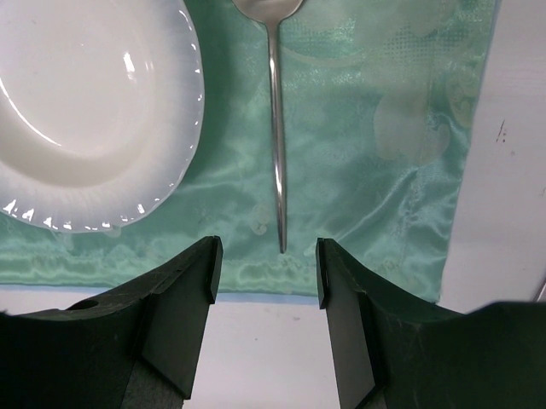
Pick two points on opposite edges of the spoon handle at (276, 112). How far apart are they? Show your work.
Physical size ~ 16.0 cm
Endpoints: (272, 24), (283, 252)
Size in pixels = sqrt((283 - 272)**2 + (252 - 24)**2) = 228 px
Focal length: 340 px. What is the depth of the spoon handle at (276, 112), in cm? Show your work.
Distance from the camera = focal length * physical size / size in pixels = 340 * 16.0 / 228 = 23.9 cm
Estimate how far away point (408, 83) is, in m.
0.207
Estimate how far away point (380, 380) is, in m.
0.064
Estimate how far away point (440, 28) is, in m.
0.193
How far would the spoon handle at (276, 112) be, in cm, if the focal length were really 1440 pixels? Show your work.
Distance from the camera = focal length * physical size / size in pixels = 1440 * 16.0 / 228 = 101.1 cm
